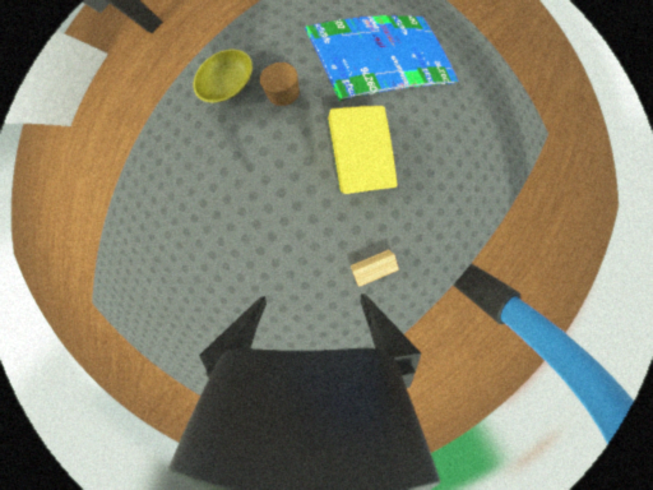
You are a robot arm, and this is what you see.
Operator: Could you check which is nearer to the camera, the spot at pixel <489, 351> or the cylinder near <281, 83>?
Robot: Closer: the cylinder near <281, 83>
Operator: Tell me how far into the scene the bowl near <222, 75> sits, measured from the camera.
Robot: Its depth is about 21.7 cm.
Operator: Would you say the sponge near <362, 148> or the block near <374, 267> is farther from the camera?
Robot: The block is further.
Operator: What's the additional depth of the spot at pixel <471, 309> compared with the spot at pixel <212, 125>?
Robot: 103.2 cm farther.
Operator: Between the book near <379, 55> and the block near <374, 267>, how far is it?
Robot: They're about 31.3 cm apart.
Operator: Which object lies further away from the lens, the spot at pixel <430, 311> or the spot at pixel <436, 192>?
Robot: Probably the spot at pixel <430, 311>.
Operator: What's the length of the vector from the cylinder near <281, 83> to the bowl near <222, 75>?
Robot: About 11.9 cm.
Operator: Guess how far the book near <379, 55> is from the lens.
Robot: Roughly 21.7 cm from the viewpoint.
